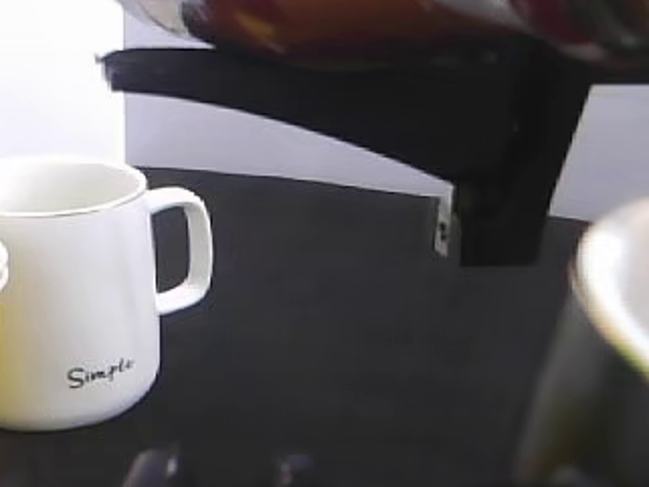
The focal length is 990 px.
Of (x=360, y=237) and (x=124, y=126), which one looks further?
(x=124, y=126)

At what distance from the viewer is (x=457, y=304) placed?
1.698ft

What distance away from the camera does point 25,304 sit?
1.182 ft

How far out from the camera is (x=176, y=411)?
0.397 metres

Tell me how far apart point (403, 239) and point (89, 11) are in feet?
0.917

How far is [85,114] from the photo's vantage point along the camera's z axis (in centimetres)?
70.4

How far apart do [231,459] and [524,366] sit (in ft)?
0.504

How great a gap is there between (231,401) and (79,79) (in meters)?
0.362

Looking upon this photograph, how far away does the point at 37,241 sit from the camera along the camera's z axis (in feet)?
1.170

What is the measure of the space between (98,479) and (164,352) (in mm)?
104

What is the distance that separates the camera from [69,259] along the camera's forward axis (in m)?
0.363

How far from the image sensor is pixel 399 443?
1.268 ft

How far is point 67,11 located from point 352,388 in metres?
0.374

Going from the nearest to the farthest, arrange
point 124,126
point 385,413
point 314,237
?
point 385,413
point 314,237
point 124,126

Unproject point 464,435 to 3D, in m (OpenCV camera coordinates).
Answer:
(0.054, 0.075, 0.396)

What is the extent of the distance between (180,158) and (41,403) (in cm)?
41.2

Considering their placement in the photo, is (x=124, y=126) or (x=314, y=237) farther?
(x=124, y=126)

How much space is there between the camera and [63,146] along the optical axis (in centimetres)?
68.4

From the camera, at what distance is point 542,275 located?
22.18 inches

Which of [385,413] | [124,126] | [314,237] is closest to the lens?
[385,413]

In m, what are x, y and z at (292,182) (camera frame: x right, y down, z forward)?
(-0.023, -0.043, 0.704)

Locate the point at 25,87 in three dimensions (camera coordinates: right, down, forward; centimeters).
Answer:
(-19.3, -10.1, 62.7)
